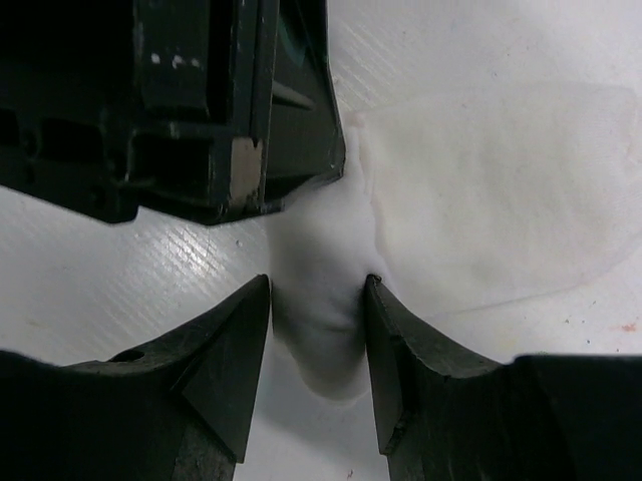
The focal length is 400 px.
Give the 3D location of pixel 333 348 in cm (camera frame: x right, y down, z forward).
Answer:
(0.2, 4.4, 15.7)

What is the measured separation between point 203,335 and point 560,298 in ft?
0.475

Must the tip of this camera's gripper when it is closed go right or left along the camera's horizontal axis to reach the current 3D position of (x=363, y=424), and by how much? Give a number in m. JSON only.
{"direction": "right", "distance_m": 0.020}

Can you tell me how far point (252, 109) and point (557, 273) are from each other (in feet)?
0.495

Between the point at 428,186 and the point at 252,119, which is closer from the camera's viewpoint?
the point at 252,119

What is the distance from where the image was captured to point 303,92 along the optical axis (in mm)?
98

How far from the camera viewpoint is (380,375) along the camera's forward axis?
0.099m

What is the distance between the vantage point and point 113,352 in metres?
0.158

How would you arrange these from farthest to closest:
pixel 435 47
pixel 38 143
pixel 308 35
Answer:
pixel 435 47, pixel 308 35, pixel 38 143

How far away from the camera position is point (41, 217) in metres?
0.153

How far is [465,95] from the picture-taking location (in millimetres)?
156

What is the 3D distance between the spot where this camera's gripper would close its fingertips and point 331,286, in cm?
1.0

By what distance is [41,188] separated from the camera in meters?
0.063

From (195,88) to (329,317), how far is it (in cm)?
11.9

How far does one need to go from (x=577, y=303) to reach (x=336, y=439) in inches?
4.54

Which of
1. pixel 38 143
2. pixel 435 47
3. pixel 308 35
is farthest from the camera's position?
pixel 435 47

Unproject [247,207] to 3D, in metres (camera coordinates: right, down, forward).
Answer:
(-0.014, -0.005, 0.067)

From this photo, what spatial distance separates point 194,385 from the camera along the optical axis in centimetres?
7.0

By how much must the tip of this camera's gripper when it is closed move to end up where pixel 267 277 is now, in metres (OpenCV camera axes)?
(-0.018, -0.004, 0.001)

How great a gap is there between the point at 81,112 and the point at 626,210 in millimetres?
190

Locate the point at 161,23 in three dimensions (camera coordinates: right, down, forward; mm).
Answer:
(-19, -24, 43)

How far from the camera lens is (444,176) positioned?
15.8 cm

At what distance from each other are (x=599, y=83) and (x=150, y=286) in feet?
0.649

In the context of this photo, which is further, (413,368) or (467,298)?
(467,298)

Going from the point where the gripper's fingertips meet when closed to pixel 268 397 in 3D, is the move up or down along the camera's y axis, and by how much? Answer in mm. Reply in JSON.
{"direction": "down", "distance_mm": 47}

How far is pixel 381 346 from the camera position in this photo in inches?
3.86
